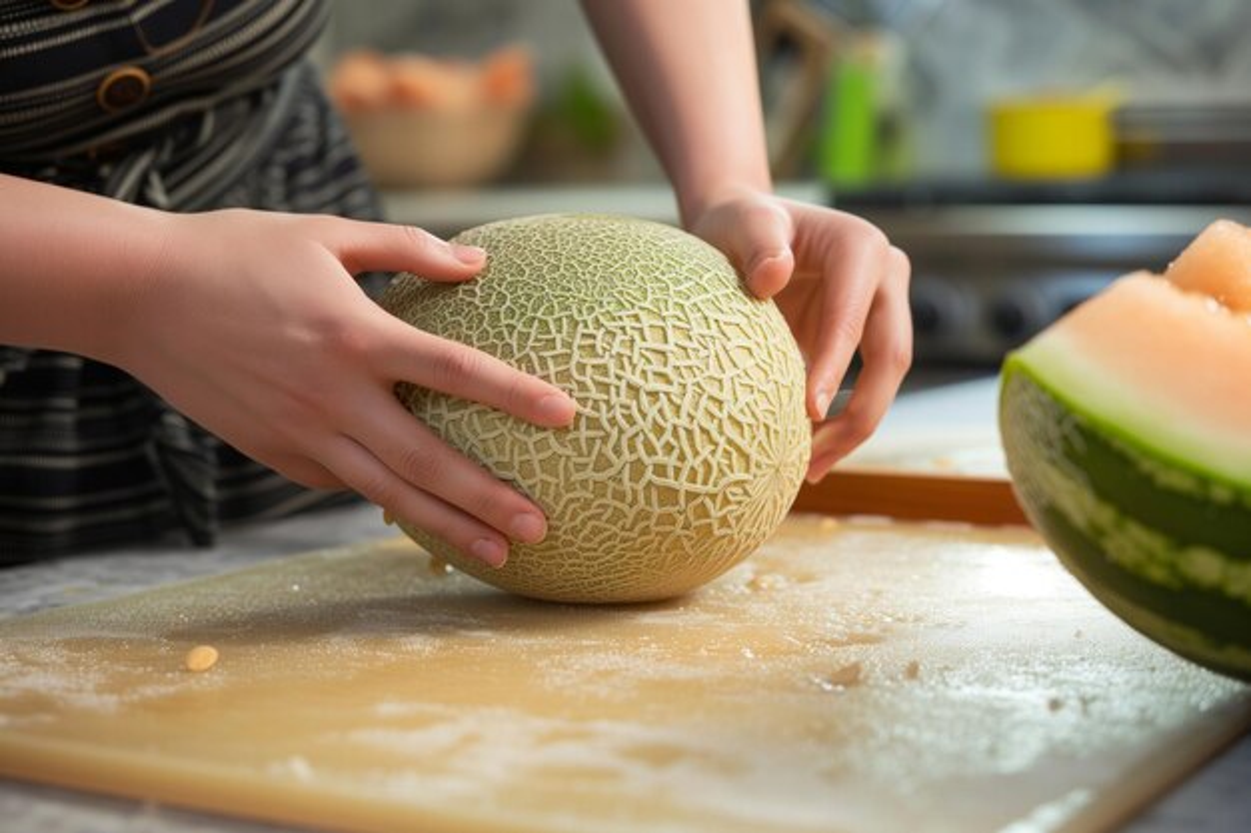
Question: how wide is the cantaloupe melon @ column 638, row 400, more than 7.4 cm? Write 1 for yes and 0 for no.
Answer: 1

